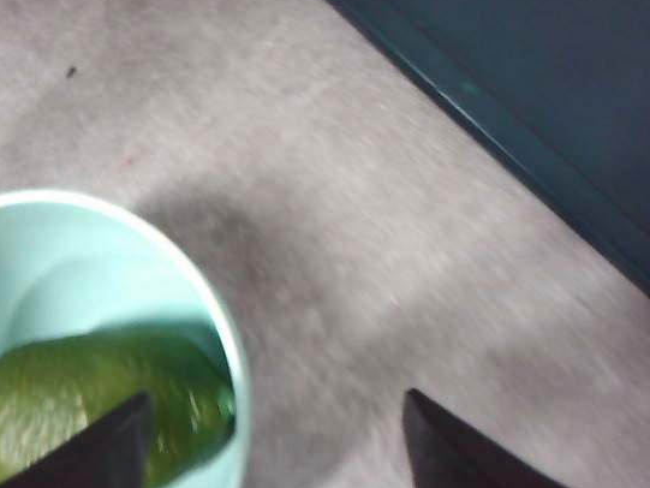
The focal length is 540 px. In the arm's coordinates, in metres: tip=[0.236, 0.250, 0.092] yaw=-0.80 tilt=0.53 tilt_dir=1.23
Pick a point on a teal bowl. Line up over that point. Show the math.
Teal bowl: at (37, 265)
Where the gripper would land: (322, 384)
Gap right in the picture ~ -0.092 m
Gap up in the picture ~ 0.039 m
Picture right, in the arm's axes = (cos(yaw), sin(yaw)) = (cos(-0.80), sin(-0.80)) = (0.697, -0.717)
Picture up, in the arm's axes = (-sin(yaw), cos(yaw)) = (0.717, 0.697)
Move = gap right * picture right + gap up * picture up = -0.092 * (0.697, -0.717) + 0.039 * (0.717, 0.697) = (-0.036, 0.093) m
Goal = tip + move = (0.236, 0.250) + (-0.036, 0.093) = (0.200, 0.343) m
Length of the move = sqrt((-0.036)**2 + 0.093**2) = 0.100 m
Lined up before moving (within 0.02 m)? 0.100 >= 0.02, so no
